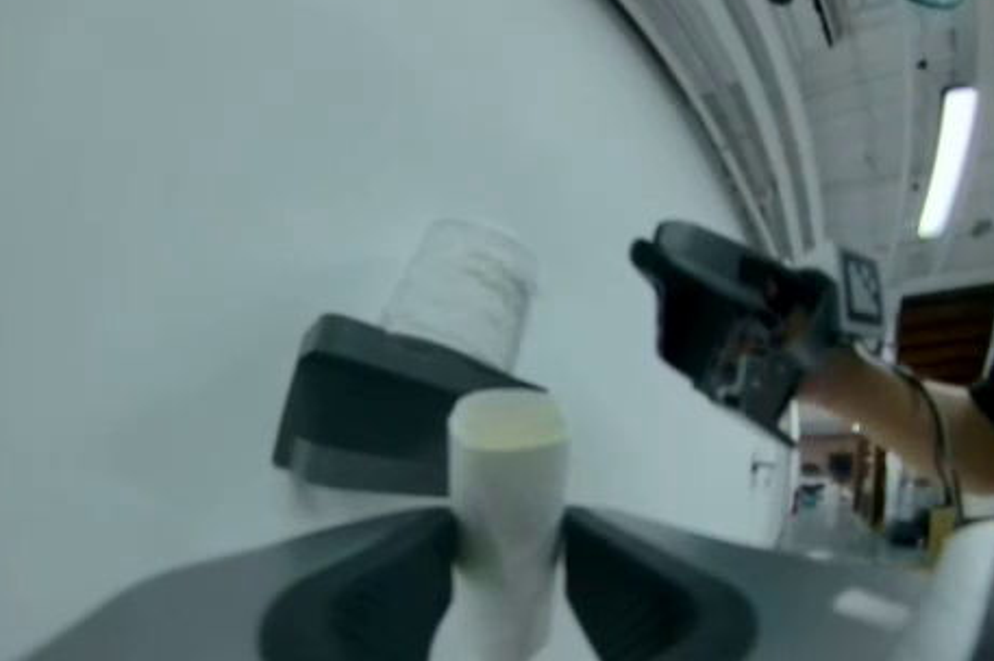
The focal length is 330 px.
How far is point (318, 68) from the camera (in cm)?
22.9
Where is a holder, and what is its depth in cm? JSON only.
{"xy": [379, 422], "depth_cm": 24.6}
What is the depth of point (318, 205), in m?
0.230
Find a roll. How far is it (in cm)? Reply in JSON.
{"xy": [462, 285], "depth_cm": 20.5}
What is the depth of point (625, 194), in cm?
58.8
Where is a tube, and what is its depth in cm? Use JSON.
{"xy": [507, 518], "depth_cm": 8.4}
